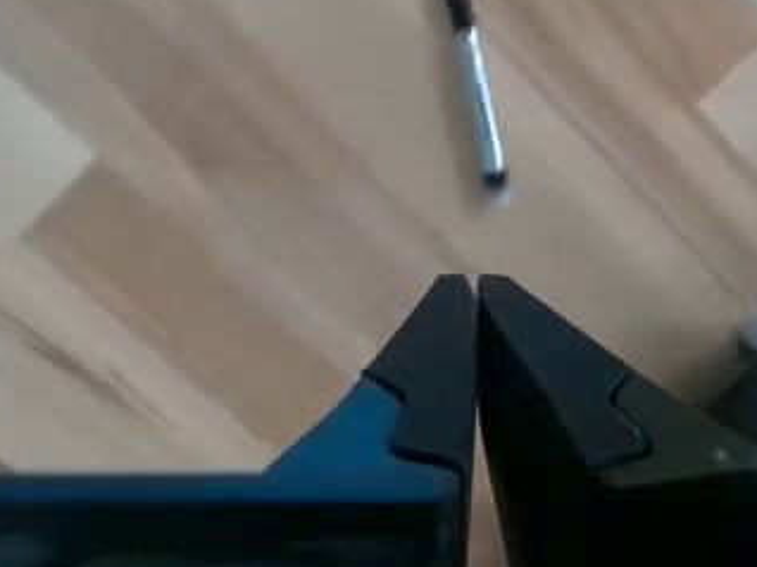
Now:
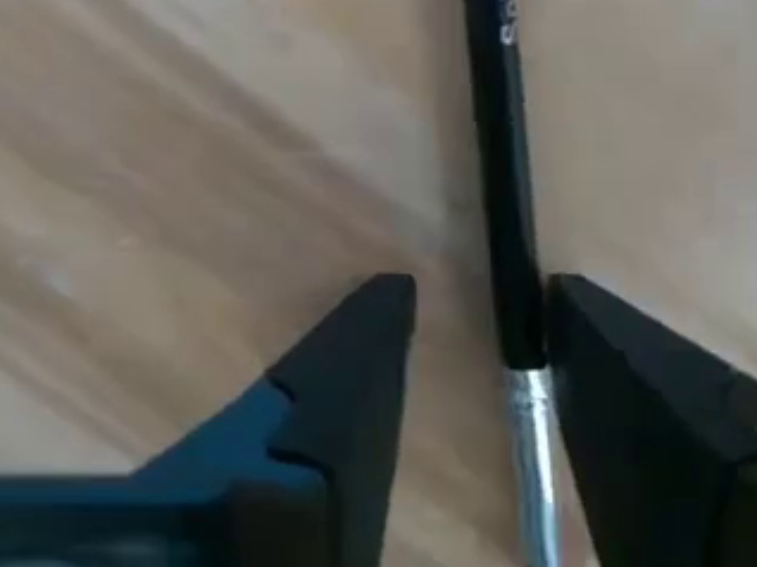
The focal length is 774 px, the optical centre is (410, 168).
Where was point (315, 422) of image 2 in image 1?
on the gripper
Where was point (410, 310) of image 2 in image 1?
on the gripper
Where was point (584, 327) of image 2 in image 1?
on the gripper
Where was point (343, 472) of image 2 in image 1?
on the gripper
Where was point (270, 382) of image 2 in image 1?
on the gripper
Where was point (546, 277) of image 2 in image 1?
on the gripper
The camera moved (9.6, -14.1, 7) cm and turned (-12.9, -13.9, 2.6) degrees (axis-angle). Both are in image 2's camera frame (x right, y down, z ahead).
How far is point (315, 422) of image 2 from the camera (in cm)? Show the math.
Match in image 1: it moves with the camera, so can't triangulate
Depth: about 6.4 cm
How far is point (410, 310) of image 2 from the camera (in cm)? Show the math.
Match in image 1: it moves with the camera, so can't triangulate
Depth: about 10.1 cm
